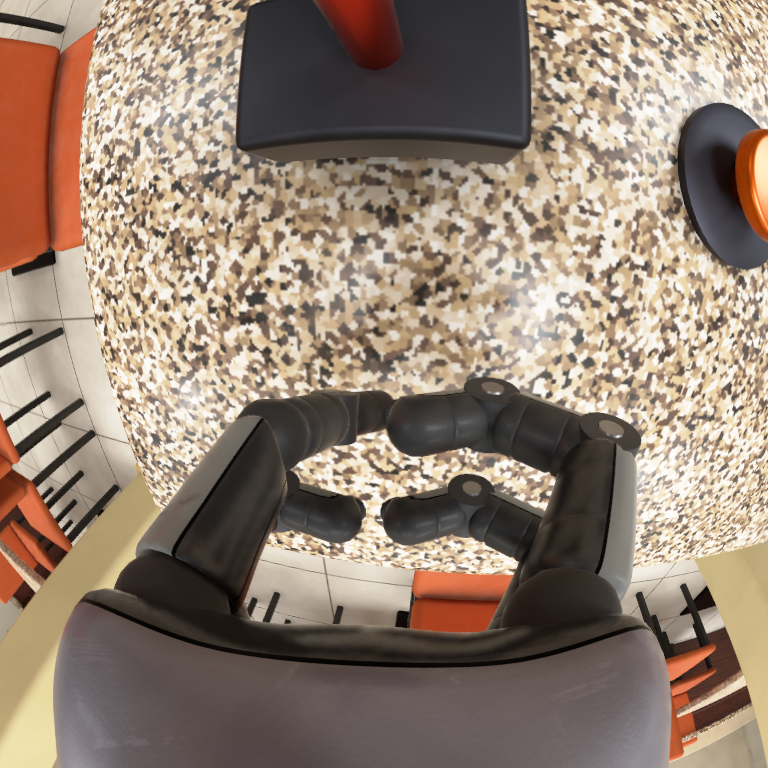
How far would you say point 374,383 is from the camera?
0.175 meters

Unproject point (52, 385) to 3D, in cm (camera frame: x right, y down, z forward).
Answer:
(-174.2, 0.8, 128.0)

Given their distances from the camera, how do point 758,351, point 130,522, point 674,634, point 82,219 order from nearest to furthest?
1. point 758,351
2. point 82,219
3. point 130,522
4. point 674,634

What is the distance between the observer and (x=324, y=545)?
0.785 feet

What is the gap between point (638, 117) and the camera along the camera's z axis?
0.321 feet

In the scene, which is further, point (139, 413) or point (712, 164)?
point (139, 413)

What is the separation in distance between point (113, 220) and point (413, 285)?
0.601ft

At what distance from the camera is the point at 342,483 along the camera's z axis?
208 mm

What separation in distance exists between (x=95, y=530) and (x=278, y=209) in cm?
144.5

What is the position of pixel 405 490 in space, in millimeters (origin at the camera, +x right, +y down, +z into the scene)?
(13, 63, 204)

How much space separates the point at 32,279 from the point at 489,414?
1.991 meters

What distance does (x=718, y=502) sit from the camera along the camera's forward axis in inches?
7.06

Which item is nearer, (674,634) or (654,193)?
(654,193)

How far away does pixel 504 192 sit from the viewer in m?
0.128

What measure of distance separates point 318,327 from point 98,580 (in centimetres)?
126.9

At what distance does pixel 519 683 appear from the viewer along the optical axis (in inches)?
0.93

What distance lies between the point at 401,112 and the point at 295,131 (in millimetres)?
31

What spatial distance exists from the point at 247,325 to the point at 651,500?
27.7 cm

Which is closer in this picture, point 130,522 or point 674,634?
point 130,522

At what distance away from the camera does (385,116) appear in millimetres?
78

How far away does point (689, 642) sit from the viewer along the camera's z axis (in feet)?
5.420

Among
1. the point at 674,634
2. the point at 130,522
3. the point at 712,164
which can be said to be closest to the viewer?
the point at 712,164

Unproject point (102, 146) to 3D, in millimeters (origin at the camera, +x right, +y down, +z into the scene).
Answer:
(-171, -144, 131)
